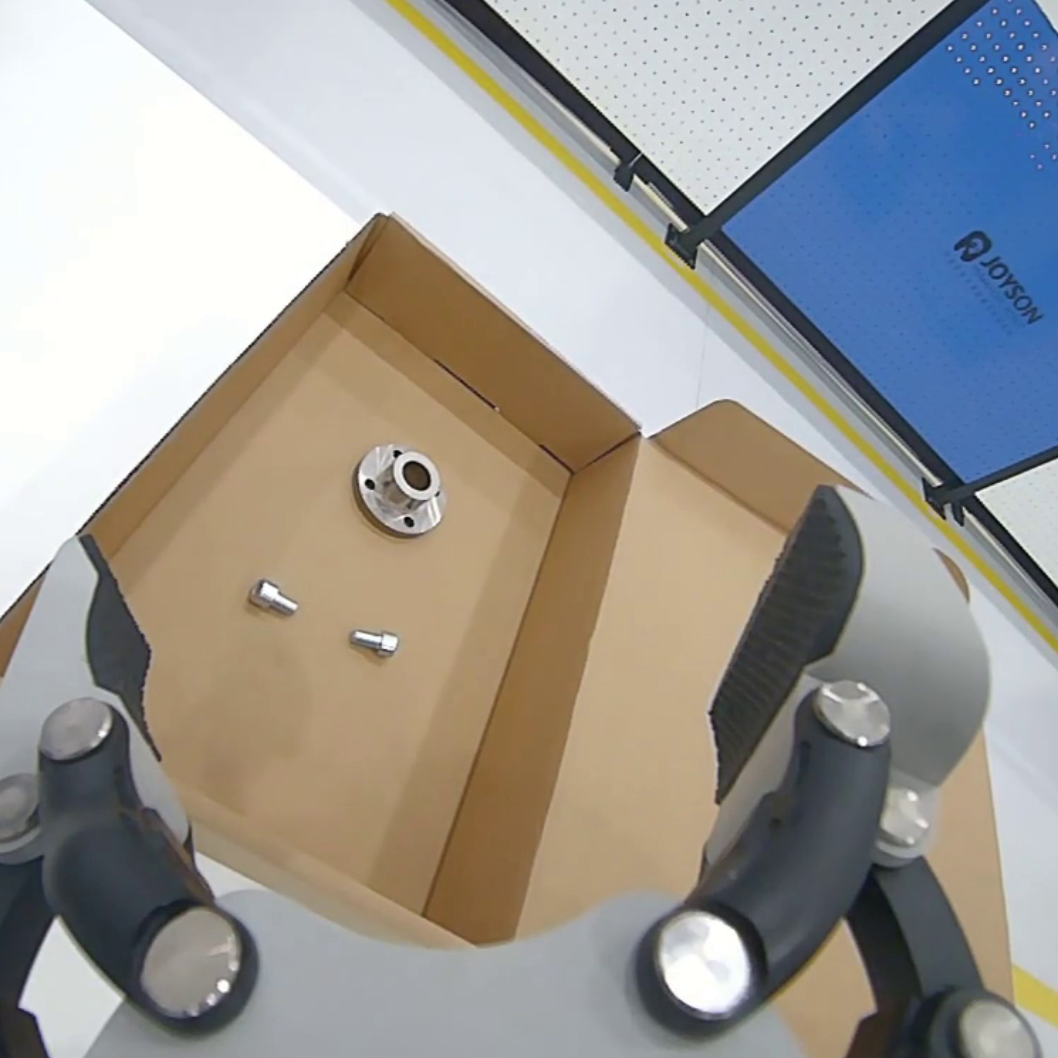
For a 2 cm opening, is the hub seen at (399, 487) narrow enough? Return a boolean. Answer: false
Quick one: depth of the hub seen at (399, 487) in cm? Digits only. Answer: 35.2
